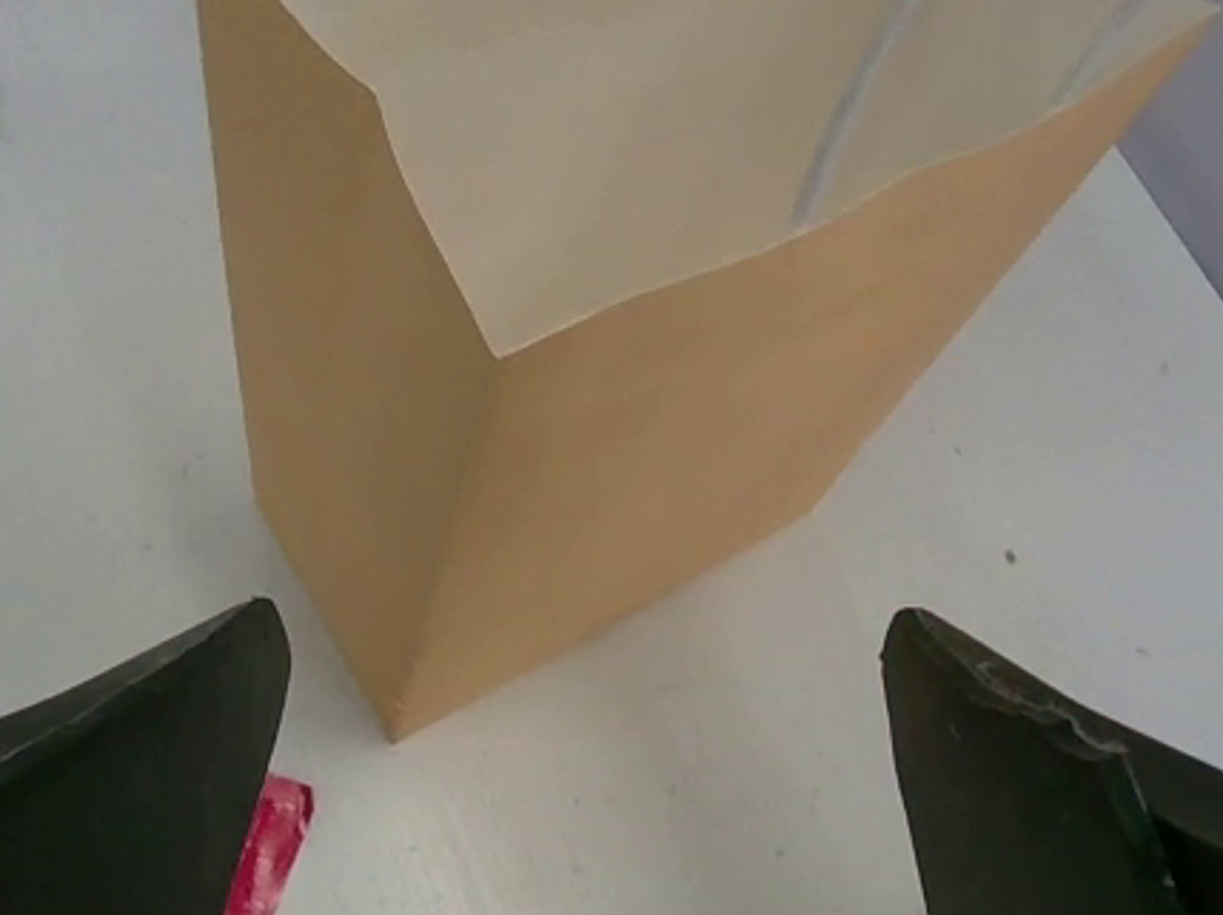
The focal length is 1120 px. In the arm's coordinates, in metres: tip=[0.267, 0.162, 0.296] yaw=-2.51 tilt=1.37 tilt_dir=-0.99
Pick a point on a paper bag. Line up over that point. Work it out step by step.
Paper bag: pixel (568, 352)
Going straight down, the gripper lands at: (396, 907)
Gap right in the image ≈ 0.000 m
Gap up in the image ≈ 0.057 m
Image right, in the arm's axes = (cos(yaw), sin(yaw)) = (cos(-2.51), sin(-2.51)) = (-0.807, -0.590)
Image up, in the arm's axes = (-sin(yaw), cos(yaw)) = (0.590, -0.807)
Move = gap right × image right + gap up × image up = 0.000 × (-0.807, -0.590) + 0.057 × (0.590, -0.807) = (0.034, -0.046) m
Target = tip + move = (0.267, 0.162) + (0.034, -0.046) = (0.301, 0.116) m
Distance to move = √(0.034² + (-0.046)²) = 0.057 m
Lined up already (within 0.02 m)? 0.057 ≥ 0.02, so no
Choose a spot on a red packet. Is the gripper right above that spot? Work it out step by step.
Red packet: pixel (283, 808)
Going straight down, the gripper lands at: (396, 907)
Gap right in the image ≈ -0.042 m
Gap up in the image ≈ 0.031 m
Image right, in the arm's axes = (cos(yaw), sin(yaw)) = (cos(-2.51), sin(-2.51)) = (-0.807, -0.590)
Image up, in the arm's axes = (-sin(yaw), cos(yaw)) = (0.590, -0.807)
Move = gap right × image right + gap up × image up = -0.042 × (-0.807, -0.590) + 0.031 × (0.590, -0.807) = (0.052, 0.000) m
Target = tip + move = (0.267, 0.162) + (0.052, 0.000) = (0.319, 0.162) m
Distance to move = √(0.052² + 0.000²) = 0.052 m
Lined up (within 0.02 m)? 0.052 ≥ 0.02, so no
